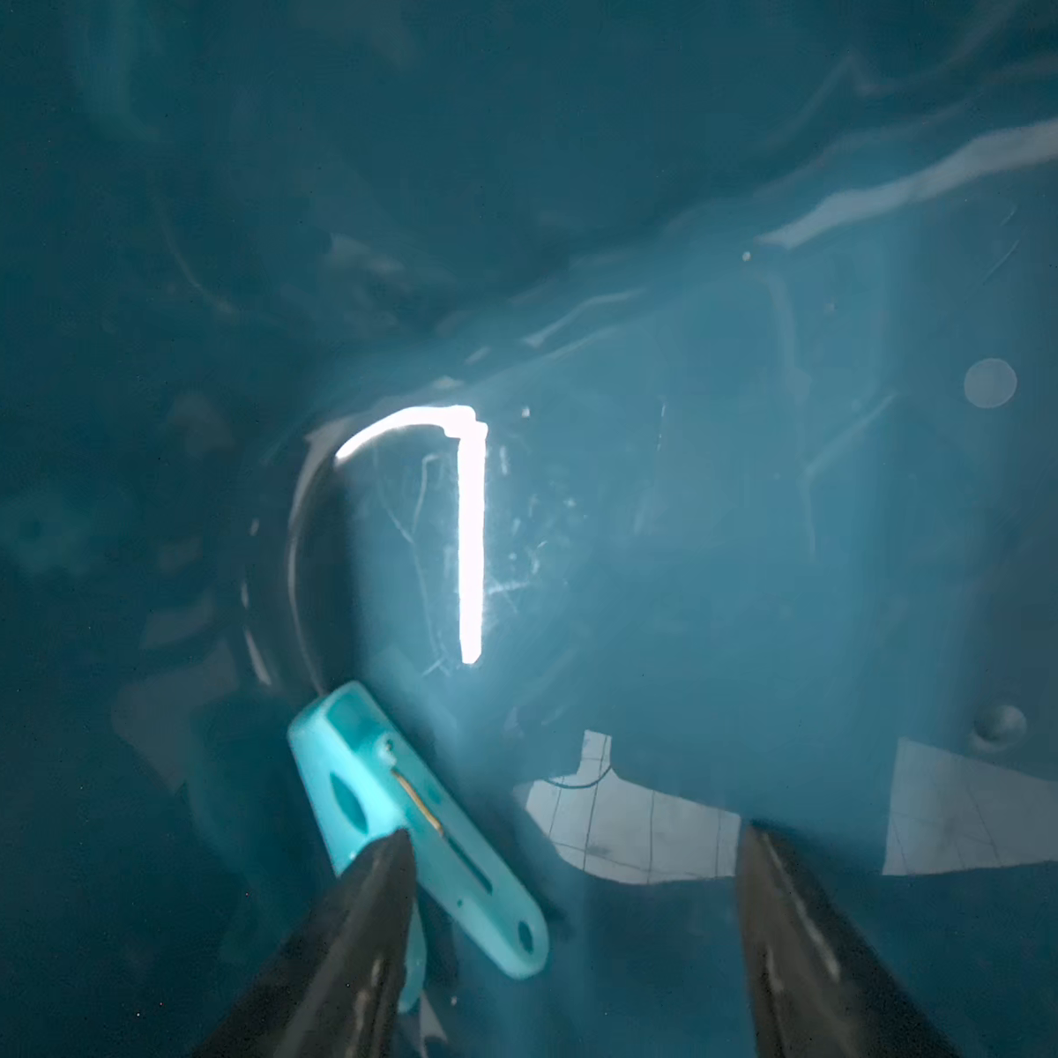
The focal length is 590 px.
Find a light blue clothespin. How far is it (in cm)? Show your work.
Location: (371, 787)
Edges: (299, 715), (504, 972)
Size in the image = √((504 − 299)² + (972 − 715)²) = 329 px
Actual size ≈ 5.2 cm
Depth = focal length × actual size / size in the image = 590 × 5.2 / 329 = 9.3 cm
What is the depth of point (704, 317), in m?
0.08
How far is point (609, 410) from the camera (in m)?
0.08
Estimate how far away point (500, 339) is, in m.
0.08
